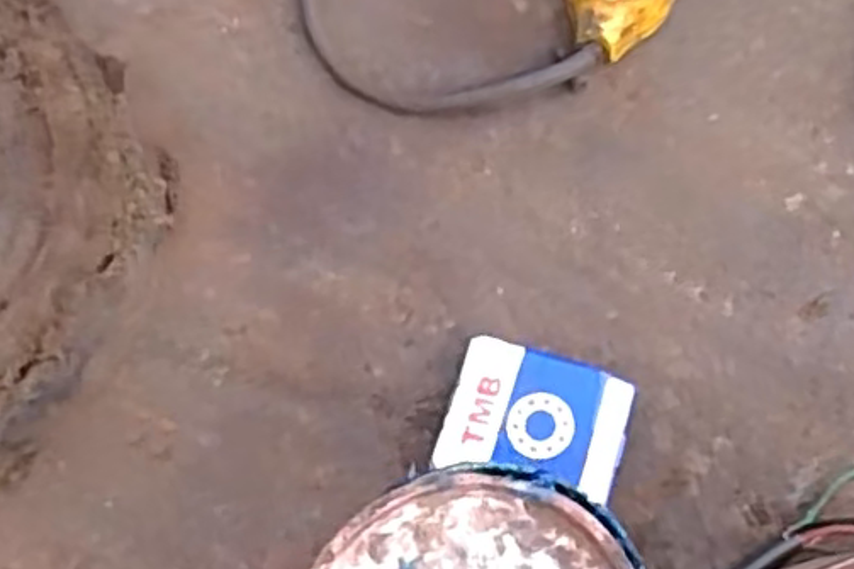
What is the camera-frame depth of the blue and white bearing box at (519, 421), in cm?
45.5
